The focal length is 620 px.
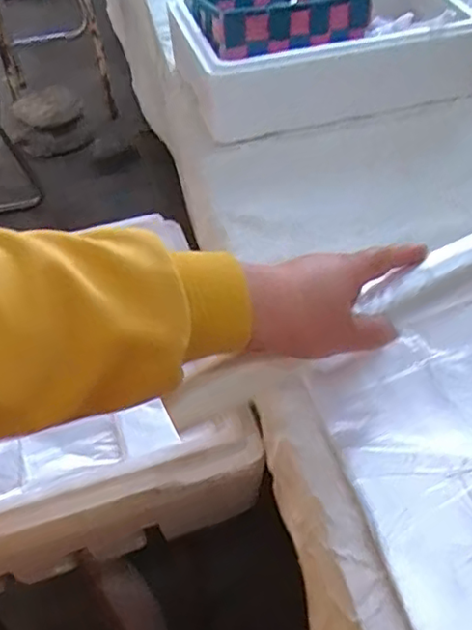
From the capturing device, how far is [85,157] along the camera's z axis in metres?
1.73

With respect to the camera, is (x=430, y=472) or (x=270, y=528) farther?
(x=270, y=528)

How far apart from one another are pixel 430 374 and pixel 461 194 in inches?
8.99

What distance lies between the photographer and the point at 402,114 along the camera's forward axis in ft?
2.26

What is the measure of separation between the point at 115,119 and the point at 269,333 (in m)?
1.53

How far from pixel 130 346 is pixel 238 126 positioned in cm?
40.5

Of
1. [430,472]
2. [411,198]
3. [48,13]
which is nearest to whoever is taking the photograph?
[430,472]

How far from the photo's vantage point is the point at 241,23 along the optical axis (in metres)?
0.67

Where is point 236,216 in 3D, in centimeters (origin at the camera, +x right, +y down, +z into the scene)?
(0.1, -9.6, 61.1)

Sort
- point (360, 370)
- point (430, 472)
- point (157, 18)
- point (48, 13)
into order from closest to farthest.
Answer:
point (430, 472) → point (360, 370) → point (157, 18) → point (48, 13)

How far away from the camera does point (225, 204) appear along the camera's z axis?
2.040 feet

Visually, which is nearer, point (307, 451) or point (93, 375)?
point (93, 375)

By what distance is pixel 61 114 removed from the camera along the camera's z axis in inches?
63.16

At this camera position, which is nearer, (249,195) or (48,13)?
(249,195)

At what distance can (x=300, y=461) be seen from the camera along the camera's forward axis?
0.45 m

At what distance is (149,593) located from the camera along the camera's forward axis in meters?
0.88

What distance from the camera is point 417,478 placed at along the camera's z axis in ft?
1.34

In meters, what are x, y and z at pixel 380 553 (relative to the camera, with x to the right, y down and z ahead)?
(0.090, 0.149, 0.384)

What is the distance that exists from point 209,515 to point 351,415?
8.18 inches

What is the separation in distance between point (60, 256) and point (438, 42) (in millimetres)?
509

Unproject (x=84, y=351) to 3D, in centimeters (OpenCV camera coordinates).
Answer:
(-7.8, 1.9, 32.6)

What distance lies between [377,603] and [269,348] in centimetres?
16.7

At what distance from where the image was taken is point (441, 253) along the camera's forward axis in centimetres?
46.1
